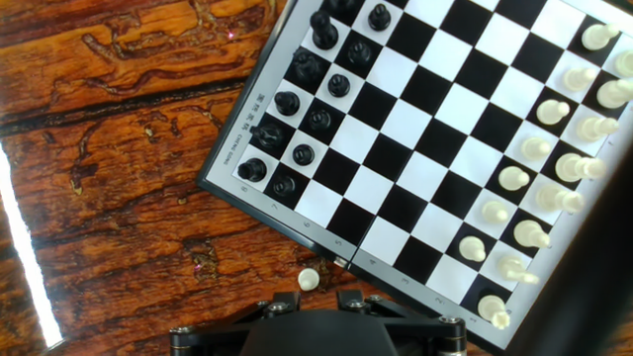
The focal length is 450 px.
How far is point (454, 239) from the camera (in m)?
0.267
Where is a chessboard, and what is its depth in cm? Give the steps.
Pixel: (422, 143)
Edge pixels: (277, 23), (594, 201)
Apparent span = √((594 − 277)² + (201 − 23)²) = 364 px
Physical span ≈ 21.3 cm
Distance from the camera = focal length × physical span ÷ apparent span = 450 × 21.3 ÷ 364 = 26.3 cm
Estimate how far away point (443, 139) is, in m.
0.265
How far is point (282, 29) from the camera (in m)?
0.272
